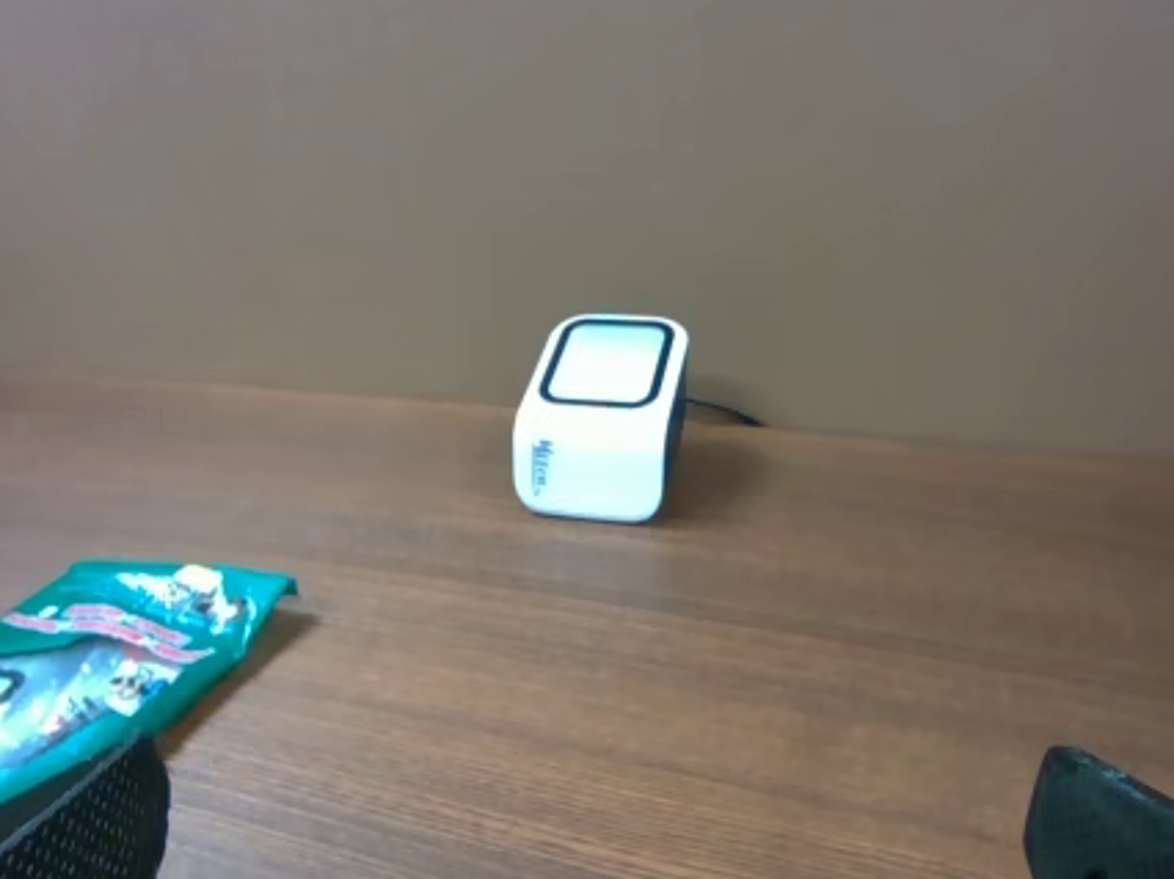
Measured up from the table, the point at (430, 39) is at 26.4 centimetres.
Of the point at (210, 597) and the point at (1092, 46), the point at (1092, 46) is higher.
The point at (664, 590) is 0.0 centimetres above the table.
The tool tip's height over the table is 18.7 centimetres.
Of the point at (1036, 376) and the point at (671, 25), the point at (671, 25) is higher.
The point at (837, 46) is 25.0 centimetres above the table.
